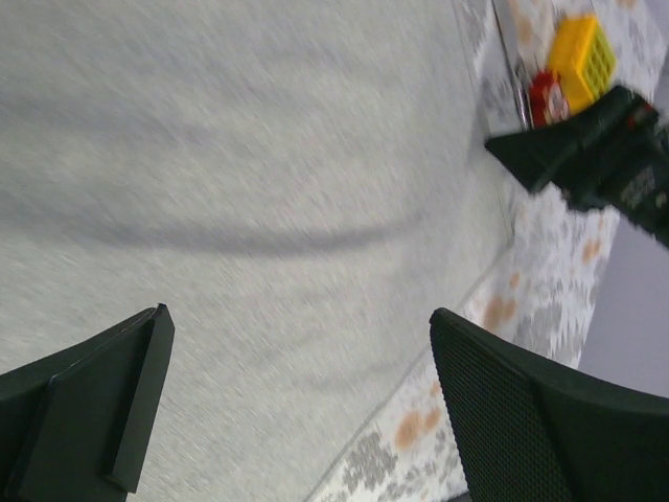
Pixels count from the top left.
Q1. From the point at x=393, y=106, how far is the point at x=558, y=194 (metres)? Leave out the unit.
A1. 0.348

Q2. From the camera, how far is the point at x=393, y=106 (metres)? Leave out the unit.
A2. 0.345

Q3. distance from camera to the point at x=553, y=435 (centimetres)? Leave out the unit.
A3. 7.7

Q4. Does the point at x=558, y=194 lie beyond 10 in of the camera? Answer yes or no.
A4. yes

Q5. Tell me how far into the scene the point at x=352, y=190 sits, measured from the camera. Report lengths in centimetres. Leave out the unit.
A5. 33.3

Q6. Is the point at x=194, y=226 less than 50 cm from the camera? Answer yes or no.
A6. yes

